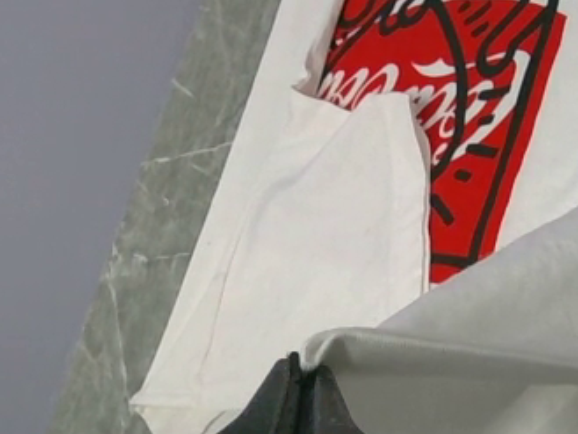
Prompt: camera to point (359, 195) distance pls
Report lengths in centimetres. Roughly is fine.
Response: 43

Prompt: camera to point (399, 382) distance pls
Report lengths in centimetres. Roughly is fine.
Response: 17

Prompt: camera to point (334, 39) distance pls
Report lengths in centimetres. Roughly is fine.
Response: 53

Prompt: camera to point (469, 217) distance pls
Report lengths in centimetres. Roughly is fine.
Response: 36

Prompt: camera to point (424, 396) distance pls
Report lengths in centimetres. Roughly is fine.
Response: 18

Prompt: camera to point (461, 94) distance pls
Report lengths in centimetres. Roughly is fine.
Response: 40

